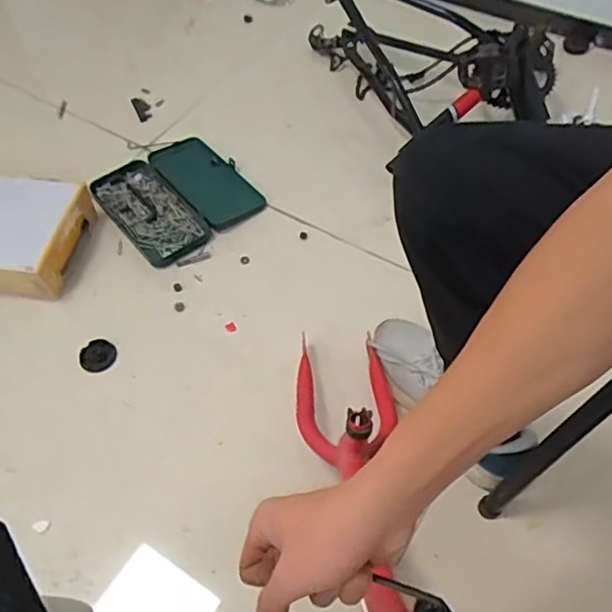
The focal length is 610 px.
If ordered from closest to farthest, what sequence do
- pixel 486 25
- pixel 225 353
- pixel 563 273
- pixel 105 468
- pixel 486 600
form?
pixel 563 273 < pixel 486 600 < pixel 105 468 < pixel 225 353 < pixel 486 25

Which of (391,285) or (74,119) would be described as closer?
(391,285)

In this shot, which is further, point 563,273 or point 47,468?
point 47,468

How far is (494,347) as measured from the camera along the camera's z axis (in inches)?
13.89

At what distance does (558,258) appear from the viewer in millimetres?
339

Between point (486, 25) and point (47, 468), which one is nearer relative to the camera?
point (47, 468)

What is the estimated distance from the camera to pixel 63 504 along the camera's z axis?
0.823 meters

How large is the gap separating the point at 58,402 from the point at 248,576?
59.3 cm

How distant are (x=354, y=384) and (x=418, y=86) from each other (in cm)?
71.0

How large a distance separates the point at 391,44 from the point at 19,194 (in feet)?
2.609

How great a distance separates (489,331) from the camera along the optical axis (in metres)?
0.362

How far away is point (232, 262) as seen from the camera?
1.046m

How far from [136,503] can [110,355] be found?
23.3 centimetres

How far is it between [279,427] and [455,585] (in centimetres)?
30.8

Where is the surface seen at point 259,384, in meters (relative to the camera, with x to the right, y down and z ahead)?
(-0.070, 0.119, 0.922)

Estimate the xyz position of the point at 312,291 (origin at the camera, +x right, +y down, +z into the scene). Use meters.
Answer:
(0.011, -0.024, 1.011)

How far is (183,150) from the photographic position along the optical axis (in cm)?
119.3

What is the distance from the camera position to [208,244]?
3.490 feet

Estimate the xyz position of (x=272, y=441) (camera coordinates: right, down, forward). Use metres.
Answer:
(-0.047, 0.193, 0.871)

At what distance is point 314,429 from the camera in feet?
2.578

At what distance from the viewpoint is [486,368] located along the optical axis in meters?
0.353

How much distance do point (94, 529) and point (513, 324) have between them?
0.662 meters

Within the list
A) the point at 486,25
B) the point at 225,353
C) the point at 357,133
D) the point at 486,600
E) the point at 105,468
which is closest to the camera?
the point at 486,600
